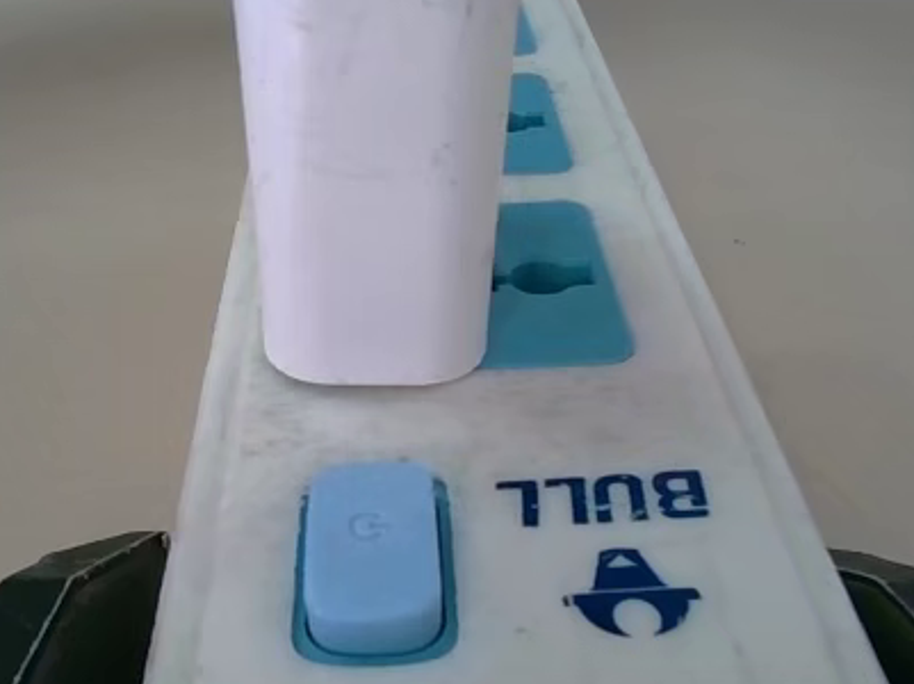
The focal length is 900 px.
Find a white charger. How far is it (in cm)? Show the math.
Location: (365, 144)
Opposite edges: (247, 157), (500, 157)
Span in the image = 500 − 247 = 253 px
Actual span ≈ 2.2 cm
Depth = focal length × actual span / span in the image = 900 × 2.2 / 253 = 7.8 cm
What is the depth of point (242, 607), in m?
0.07
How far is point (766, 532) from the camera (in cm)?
7.6
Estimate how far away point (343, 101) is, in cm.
7.2
